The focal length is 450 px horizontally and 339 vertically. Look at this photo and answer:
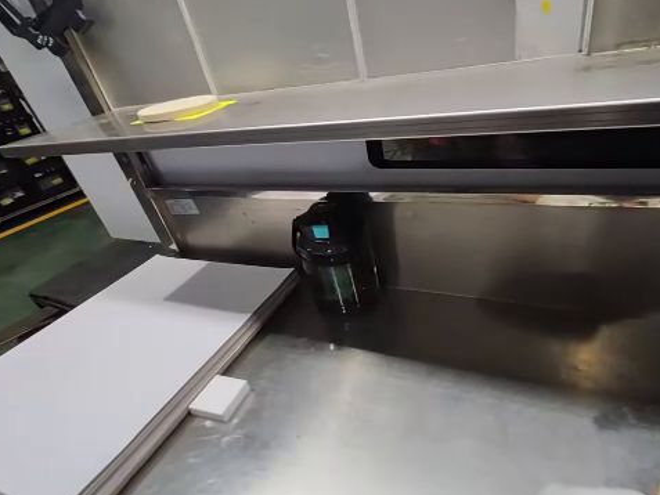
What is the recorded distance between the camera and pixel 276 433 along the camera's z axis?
1.689 ft

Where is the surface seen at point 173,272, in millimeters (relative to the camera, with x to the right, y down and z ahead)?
(-289, 61, 815)

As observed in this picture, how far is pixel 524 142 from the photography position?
990 mm

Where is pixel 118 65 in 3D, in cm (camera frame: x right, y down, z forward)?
(-30.9, -35.1, 61.3)

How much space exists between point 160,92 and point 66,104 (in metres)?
0.22

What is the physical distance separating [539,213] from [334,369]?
1.252ft

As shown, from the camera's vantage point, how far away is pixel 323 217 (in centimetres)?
61.4

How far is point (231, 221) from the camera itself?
2.572ft

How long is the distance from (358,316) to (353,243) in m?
0.19

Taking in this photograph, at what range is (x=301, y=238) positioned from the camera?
0.63 m

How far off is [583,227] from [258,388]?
1.628 ft

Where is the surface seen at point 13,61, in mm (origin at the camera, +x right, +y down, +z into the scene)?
(-556, -432, 724)

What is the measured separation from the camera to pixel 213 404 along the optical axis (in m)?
0.54

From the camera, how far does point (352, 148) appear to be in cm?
63.2

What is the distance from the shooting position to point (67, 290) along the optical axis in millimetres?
1873

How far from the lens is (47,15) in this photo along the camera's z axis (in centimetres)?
57.0
